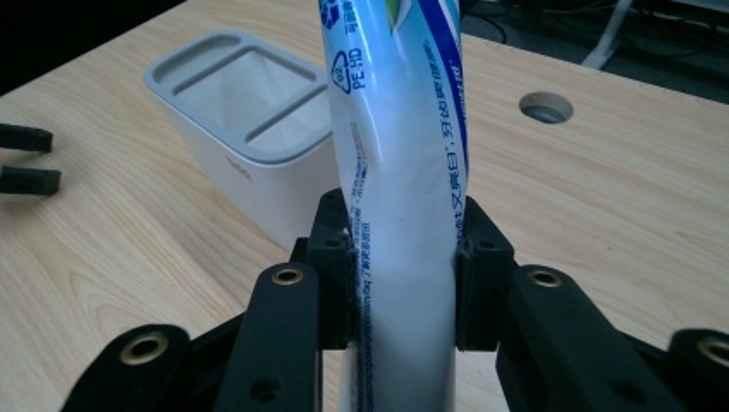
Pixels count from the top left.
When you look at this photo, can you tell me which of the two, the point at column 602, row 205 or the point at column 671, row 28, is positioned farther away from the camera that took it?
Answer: The point at column 671, row 28
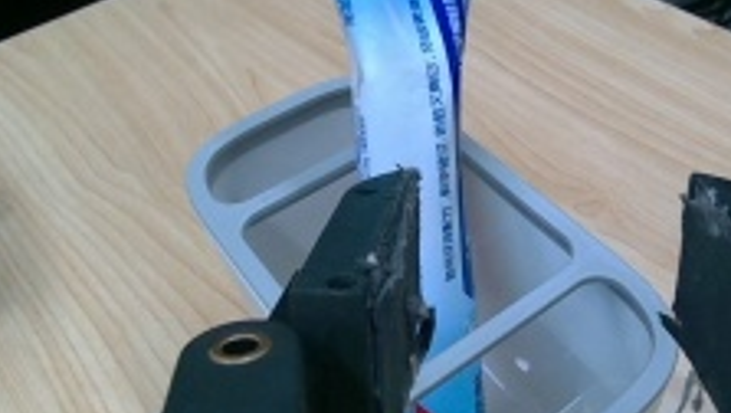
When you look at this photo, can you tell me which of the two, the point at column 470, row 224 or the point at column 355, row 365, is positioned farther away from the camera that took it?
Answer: The point at column 470, row 224
